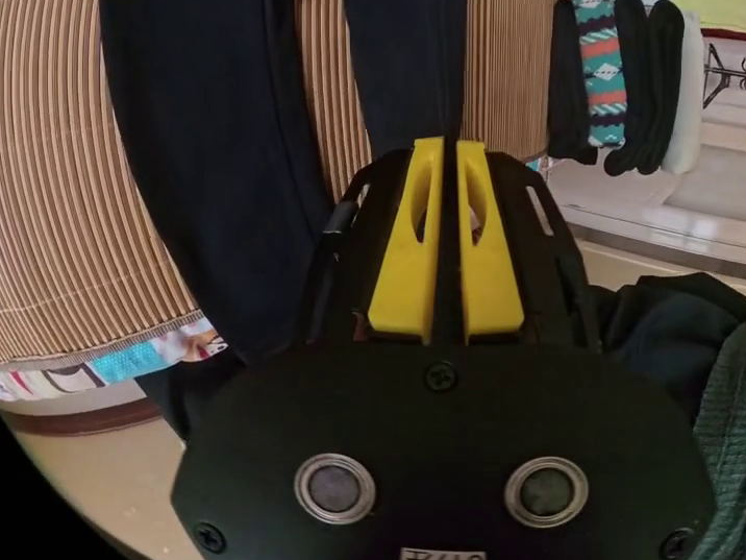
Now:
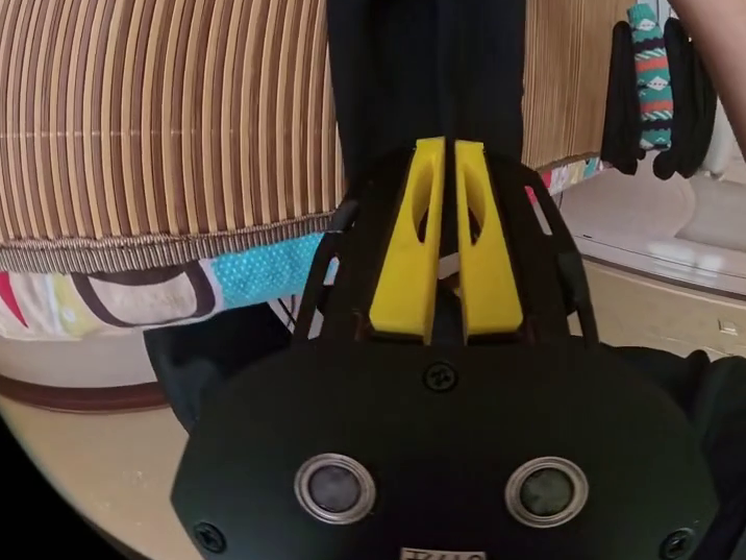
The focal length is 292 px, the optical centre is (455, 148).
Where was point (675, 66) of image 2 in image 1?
[628, 49]
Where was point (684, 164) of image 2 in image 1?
[640, 163]
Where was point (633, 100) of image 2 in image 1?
[580, 90]
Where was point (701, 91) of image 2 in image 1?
[660, 82]
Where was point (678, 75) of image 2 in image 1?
[632, 60]
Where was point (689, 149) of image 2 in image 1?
[645, 148]
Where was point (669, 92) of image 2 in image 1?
[621, 81]
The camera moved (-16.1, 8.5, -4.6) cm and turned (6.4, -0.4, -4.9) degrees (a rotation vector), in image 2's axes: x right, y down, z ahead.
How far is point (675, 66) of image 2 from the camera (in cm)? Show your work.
Same point in image 1: (628, 49)
Lens distortion: too large to triangulate
Depth by eye ≈ 56.0 cm
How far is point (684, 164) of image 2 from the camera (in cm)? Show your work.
Same point in image 1: (640, 163)
Lens distortion: too large to triangulate
Depth by eye ≈ 57.4 cm
